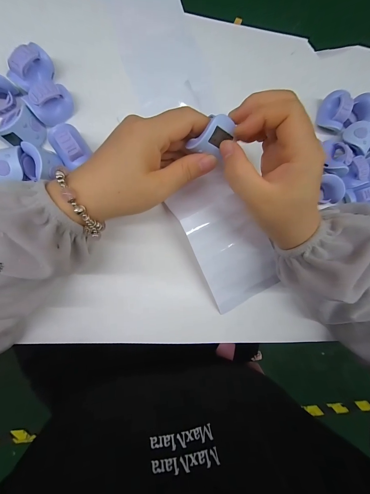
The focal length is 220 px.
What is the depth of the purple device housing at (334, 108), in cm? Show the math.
Endpoints: (342, 89), (328, 130)
Physical span ≈ 5.1 cm
Span in the image = √((342 − 328)² + (130 − 89)²) = 43 px
Distance from the camera = focal length × physical span ÷ span in the image = 220 × 5.1 ÷ 43 = 26.1 cm
